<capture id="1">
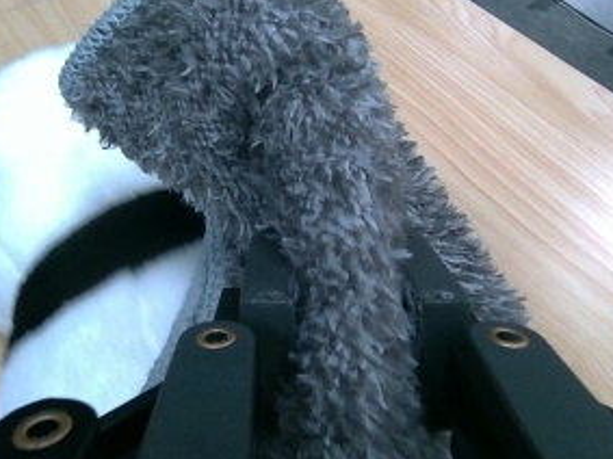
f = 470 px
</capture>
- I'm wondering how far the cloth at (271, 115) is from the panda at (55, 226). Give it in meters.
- Best guess: 0.098m.
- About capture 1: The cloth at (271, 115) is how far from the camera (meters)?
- About 0.093m from the camera.
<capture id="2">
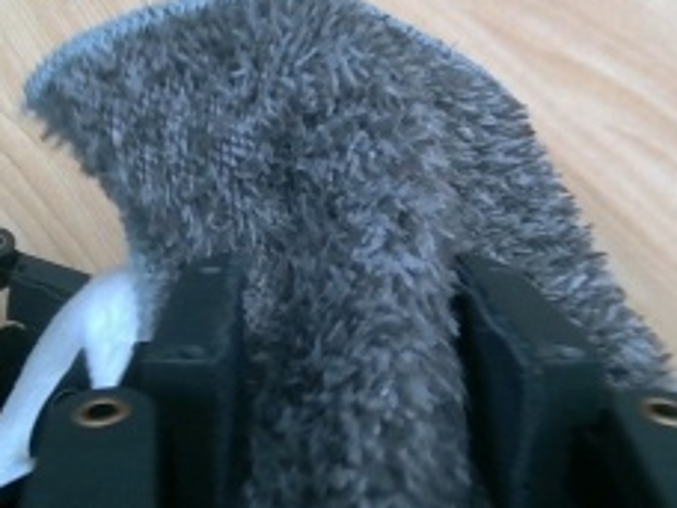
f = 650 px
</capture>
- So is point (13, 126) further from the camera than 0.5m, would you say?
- No.
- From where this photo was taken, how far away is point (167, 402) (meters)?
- Point (167, 402) sits about 0.070m away.
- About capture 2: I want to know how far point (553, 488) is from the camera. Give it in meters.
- It's 0.075m away.
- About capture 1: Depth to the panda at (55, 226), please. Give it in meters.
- Maybe 0.151m.
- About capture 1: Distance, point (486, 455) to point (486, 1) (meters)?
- About 1.584m apart.
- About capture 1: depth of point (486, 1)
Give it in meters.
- About 1.392m.
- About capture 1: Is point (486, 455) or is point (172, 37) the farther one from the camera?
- The farther one is point (172, 37).
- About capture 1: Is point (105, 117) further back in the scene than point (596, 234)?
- No.
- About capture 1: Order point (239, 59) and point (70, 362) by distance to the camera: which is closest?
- Point (239, 59) sits closer.
